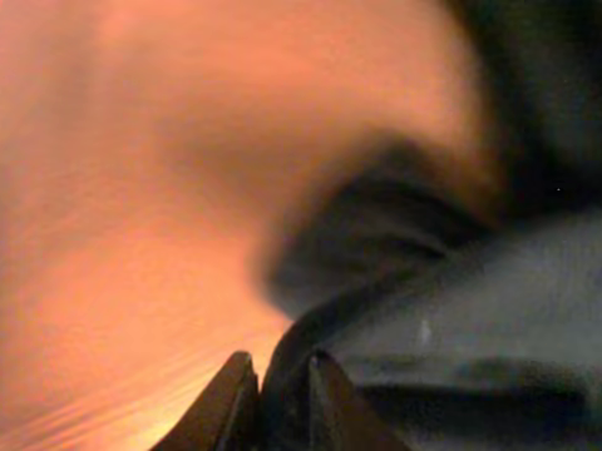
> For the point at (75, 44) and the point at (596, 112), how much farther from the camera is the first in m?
Depth difference is 0.080 metres.
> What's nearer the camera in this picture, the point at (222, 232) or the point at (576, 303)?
Closer: the point at (576, 303)
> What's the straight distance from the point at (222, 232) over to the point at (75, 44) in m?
I get 0.202 metres.
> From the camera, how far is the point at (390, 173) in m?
Around 0.285 metres.
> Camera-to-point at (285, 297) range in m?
About 0.307 metres.
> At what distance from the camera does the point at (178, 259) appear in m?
0.320 metres, roughly.
